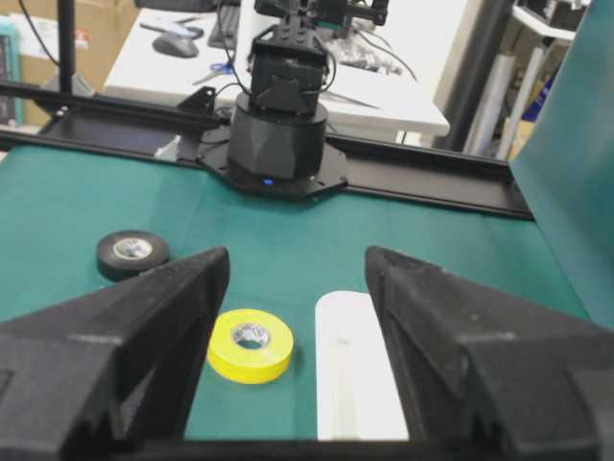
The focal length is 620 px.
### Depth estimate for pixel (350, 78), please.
About 159.8 cm

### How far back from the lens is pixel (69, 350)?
About 8.5 cm

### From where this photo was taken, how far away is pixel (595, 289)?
About 68.0 cm

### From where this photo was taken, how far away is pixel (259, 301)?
About 60.6 cm

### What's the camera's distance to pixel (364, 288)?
About 65.8 cm

